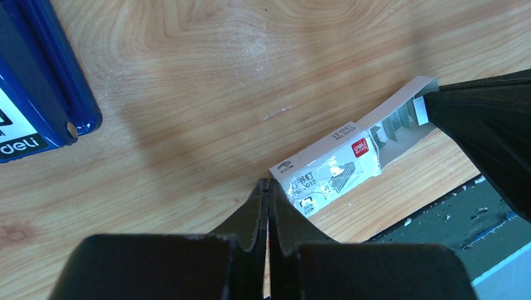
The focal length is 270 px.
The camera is 13.1 cm above the table.
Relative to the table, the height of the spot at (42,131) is 3.5 cm.
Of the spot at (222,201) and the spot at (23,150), the spot at (222,201) is lower.
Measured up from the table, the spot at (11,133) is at 3.6 cm.
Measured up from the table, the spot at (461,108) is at 3.8 cm.
